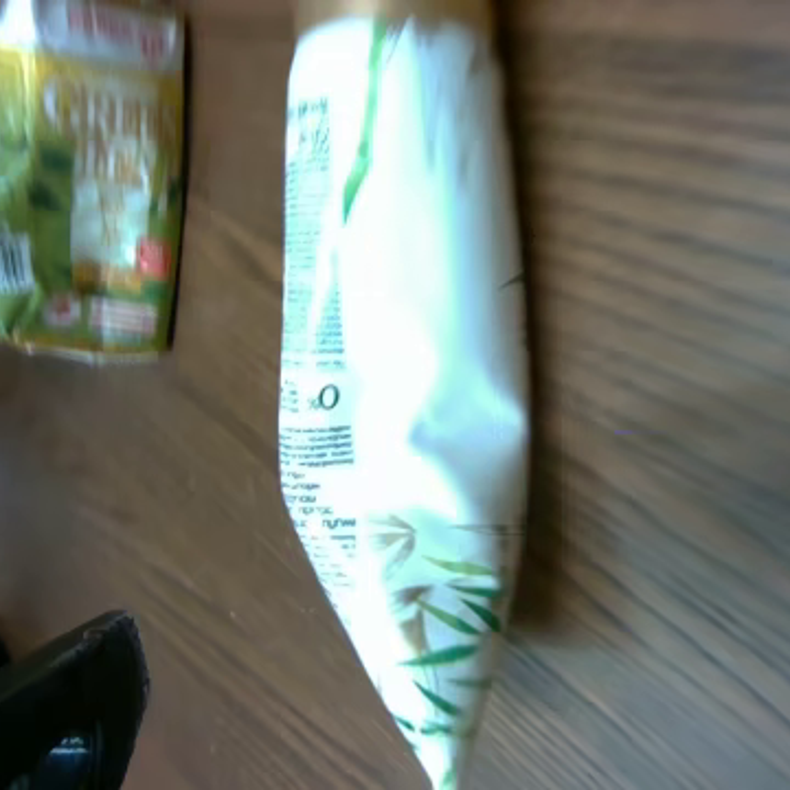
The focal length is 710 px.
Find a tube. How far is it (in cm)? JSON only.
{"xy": [400, 413], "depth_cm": 16.9}
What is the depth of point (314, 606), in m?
0.269
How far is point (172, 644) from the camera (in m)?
0.340
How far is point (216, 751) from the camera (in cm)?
33.1
